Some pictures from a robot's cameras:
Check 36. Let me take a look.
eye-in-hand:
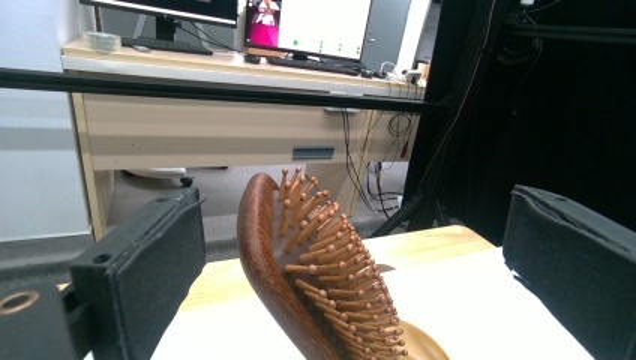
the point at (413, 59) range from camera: 4.2 m
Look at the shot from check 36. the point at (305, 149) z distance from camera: 1.5 m
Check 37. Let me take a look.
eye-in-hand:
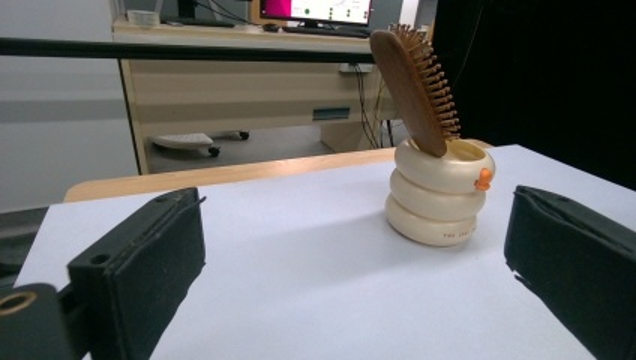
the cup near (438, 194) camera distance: 0.3 m
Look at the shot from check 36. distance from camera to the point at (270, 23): 1.5 m
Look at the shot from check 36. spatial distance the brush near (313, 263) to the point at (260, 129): 1.3 m
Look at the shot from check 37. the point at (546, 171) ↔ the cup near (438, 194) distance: 0.4 m
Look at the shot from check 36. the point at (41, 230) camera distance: 1.2 m
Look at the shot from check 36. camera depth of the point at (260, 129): 1.4 m
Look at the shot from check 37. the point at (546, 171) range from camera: 0.6 m
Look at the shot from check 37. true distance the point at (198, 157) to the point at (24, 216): 0.8 m
